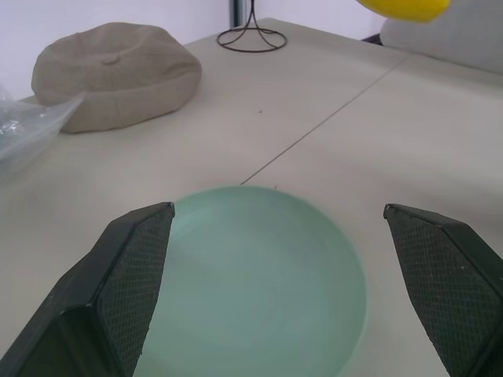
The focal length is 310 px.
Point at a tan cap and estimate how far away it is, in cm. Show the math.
Position in the image: (119, 74)
Opposite edges: (38, 100), (189, 52)
Size in pixels = sqrt((189 - 38)^2 + (100 - 52)^2) = 158 px
Real size: about 22.9 cm
Depth = focal length * real size / size in pixels = 310 * 22.9 / 158 = 44.9 cm
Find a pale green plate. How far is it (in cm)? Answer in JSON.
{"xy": [259, 283], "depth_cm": 24.6}
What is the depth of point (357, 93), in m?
0.503
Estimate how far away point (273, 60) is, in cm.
61.1
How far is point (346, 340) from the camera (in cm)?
20.6
